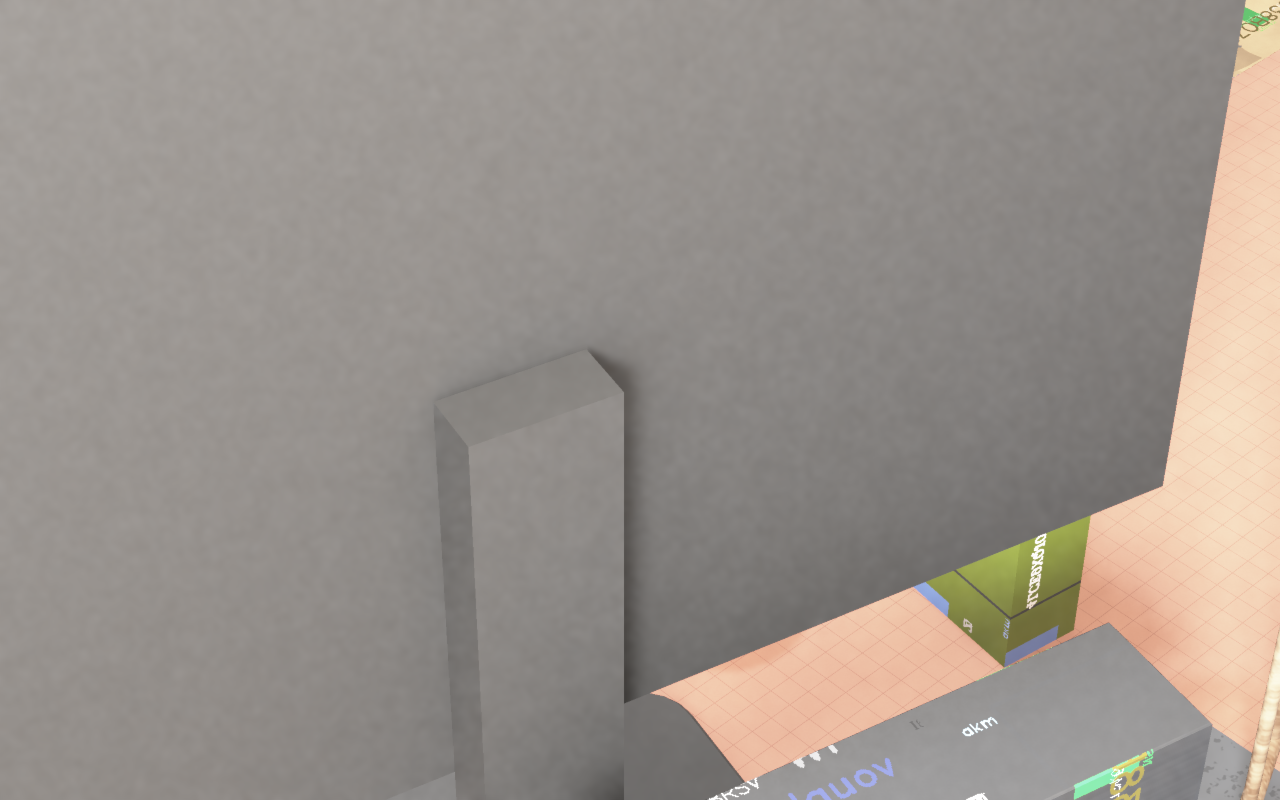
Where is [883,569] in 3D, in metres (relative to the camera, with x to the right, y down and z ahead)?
(0.092, 0.064, 1.020)

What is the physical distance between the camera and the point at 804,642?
1163 millimetres

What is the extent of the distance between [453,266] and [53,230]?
13.3cm

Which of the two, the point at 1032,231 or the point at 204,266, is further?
the point at 1032,231

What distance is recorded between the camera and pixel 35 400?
77.3 centimetres

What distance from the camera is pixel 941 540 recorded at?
1.028 m

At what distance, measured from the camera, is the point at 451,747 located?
0.953 meters

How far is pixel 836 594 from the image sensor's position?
1.015m

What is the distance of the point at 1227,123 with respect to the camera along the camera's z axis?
1473mm

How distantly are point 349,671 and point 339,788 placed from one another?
0.054 metres

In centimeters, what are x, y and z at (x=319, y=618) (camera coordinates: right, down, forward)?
(-10.5, 7.2, 88.2)

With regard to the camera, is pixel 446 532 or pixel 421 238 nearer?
pixel 421 238

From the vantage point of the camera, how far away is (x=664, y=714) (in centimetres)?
111.7

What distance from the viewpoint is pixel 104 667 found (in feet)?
2.777

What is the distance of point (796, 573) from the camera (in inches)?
39.18

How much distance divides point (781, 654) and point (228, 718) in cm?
33.4

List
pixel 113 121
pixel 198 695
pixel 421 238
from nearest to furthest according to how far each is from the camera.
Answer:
pixel 113 121, pixel 421 238, pixel 198 695

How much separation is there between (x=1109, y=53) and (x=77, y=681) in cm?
40.1

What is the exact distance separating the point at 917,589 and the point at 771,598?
8.06 inches

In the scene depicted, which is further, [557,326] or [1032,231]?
[1032,231]

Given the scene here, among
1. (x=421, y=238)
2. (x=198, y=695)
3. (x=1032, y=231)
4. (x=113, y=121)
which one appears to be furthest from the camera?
(x=1032, y=231)

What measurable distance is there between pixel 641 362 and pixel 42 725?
22.5 cm

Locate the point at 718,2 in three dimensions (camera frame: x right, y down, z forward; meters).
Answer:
(0.024, -0.120, 0.816)
